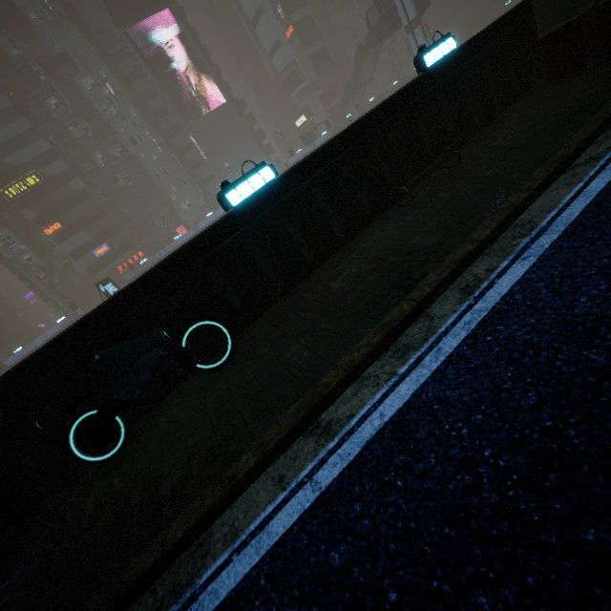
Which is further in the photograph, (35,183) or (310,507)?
(35,183)

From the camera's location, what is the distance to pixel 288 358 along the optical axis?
446 cm

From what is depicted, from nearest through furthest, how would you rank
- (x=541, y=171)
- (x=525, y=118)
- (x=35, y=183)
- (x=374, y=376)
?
1. (x=374, y=376)
2. (x=541, y=171)
3. (x=525, y=118)
4. (x=35, y=183)

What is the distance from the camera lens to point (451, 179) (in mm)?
6535

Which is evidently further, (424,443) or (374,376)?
(374,376)

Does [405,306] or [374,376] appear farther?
[405,306]

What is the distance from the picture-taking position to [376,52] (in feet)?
168

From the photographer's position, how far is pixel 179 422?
4793 millimetres

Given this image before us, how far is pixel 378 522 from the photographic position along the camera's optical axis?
2088 mm

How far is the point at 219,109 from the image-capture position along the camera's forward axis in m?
52.6

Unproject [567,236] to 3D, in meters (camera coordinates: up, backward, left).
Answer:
(0.74, -3.24, -2.78)

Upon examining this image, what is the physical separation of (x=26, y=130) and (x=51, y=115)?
4995 millimetres

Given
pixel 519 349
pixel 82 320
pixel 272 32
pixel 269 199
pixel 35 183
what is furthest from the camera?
pixel 272 32

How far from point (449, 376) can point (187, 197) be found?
195 feet

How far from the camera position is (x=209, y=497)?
3.12 meters

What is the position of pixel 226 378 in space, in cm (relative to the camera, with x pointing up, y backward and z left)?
(-121, -507, 131)

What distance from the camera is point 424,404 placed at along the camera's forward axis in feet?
8.57

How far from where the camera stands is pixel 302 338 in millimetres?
4711

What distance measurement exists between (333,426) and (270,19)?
83.3 metres

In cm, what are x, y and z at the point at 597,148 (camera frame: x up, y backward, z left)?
(221, -430, -411)

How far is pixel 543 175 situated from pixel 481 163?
6.81ft

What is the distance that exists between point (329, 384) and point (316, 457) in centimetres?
86

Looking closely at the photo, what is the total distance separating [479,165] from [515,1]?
88.5 m
